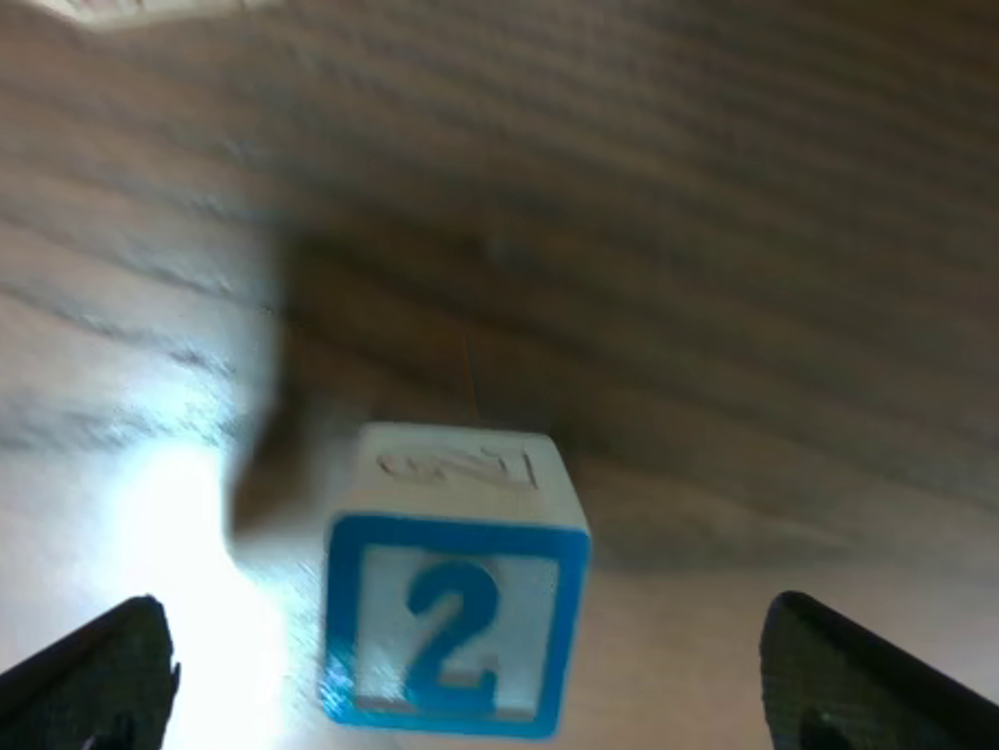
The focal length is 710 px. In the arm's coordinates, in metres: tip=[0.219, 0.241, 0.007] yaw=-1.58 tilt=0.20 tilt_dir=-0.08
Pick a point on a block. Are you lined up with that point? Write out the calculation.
Block: at (460, 532)
Where the gripper would land: (455, 650)
Offset right in the image ≈ 0.001 m
Offset up in the image ≈ 0.022 m
Image right, in the arm's axes = (cos(yaw), sin(yaw)) = (cos(-1.58), sin(-1.58)) = (-0.009, -1.000)
Image up, in the arm's axes = (-sin(yaw), cos(yaw)) = (1.000, -0.009)
Move = offset right × image right + offset up × image up = 0.001 × (-0.009, -1.000) + 0.022 × (1.000, -0.009) = (0.022, -0.001) m
Goal = tip + move = (0.219, 0.241) + (0.022, -0.001) = (0.241, 0.240) m
Distance to move = √(0.022² + (-0.001)²) = 0.022 m
Lined up (within 0.02 m)? 0.022 ≥ 0.02, so no
